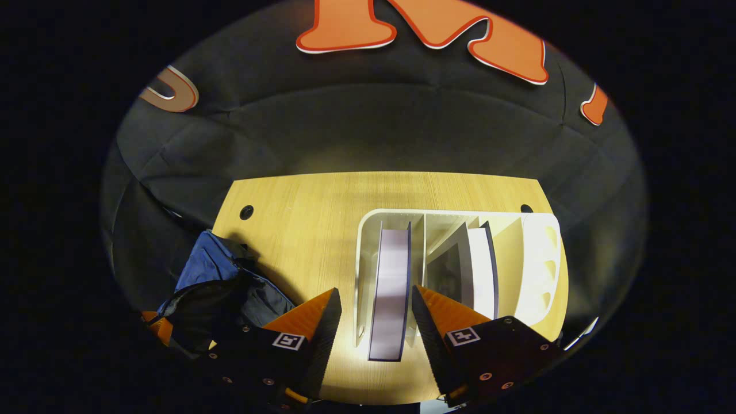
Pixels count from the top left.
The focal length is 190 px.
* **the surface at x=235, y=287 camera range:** 28.6 centimetres
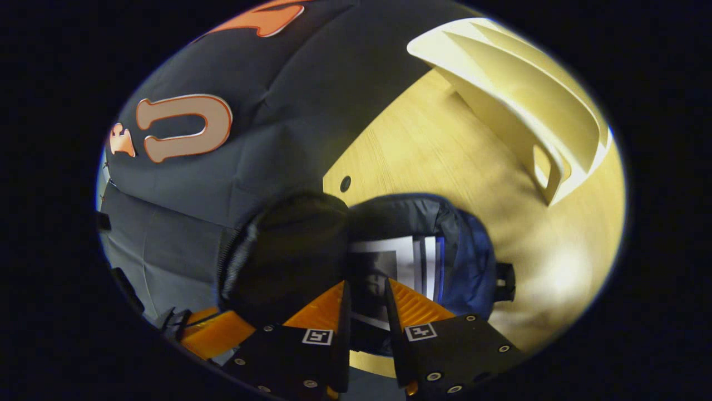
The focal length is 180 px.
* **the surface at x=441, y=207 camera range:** 22.8 centimetres
